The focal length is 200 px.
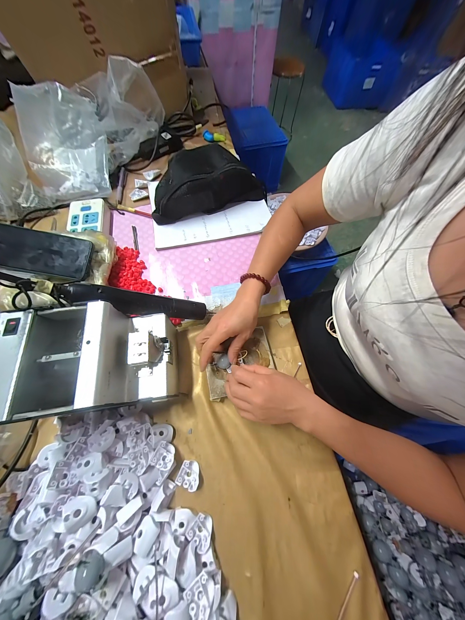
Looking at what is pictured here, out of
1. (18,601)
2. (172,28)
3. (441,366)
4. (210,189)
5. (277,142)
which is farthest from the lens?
(277,142)

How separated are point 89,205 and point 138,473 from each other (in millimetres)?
586

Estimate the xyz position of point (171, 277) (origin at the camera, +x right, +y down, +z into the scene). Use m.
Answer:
(-0.135, -0.071, 0.432)

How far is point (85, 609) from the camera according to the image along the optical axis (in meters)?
0.21

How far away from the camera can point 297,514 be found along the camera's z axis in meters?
0.28

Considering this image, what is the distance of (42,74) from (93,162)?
14.75 inches

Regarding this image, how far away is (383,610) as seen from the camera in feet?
0.85

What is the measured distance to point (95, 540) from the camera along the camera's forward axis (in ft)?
0.77

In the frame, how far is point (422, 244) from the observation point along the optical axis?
7.27 inches

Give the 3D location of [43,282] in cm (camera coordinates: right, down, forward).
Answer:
(-23.6, -3.4, 24.5)

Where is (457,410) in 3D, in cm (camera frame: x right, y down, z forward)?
(20.8, 9.3, 18.2)

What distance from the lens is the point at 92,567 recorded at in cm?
21.5

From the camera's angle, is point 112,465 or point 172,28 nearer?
point 112,465

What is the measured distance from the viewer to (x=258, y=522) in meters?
0.28

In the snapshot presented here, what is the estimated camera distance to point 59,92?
1.525ft

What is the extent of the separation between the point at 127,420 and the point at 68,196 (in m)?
0.60

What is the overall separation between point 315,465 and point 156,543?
0.793 feet

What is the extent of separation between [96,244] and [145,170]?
1.190 feet

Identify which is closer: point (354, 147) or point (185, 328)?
point (354, 147)

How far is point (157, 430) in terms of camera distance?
0.30 metres

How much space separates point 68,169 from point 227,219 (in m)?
0.47

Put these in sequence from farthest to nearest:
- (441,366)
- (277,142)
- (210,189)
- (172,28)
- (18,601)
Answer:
(277,142)
(172,28)
(210,189)
(18,601)
(441,366)

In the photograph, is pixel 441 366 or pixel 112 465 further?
pixel 112 465
